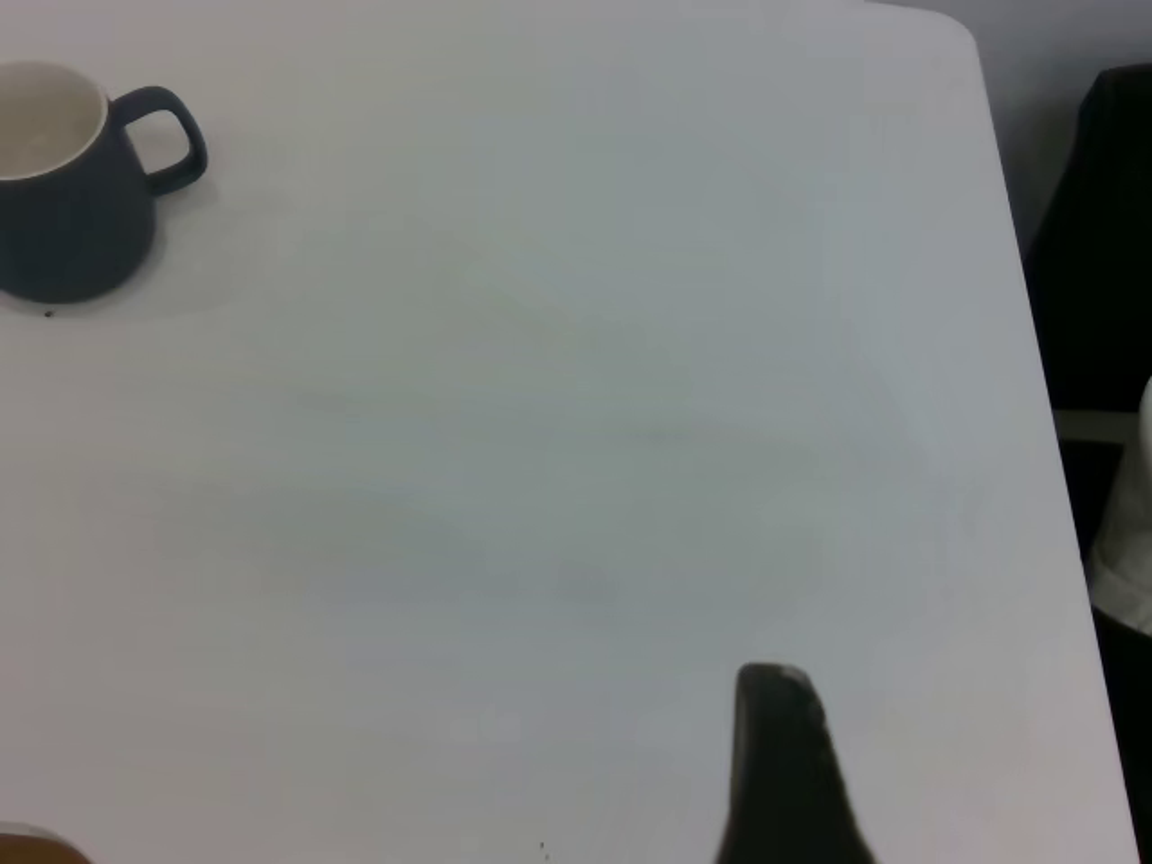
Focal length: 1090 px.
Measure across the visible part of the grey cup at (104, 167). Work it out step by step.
True span ≈ 9.8 cm
Opposite edges: (104, 94), (104, 294)
Span in the image = 294 − 94 = 200 px
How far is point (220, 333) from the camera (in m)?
0.54
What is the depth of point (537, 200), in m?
0.60
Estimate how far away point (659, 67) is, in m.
0.67
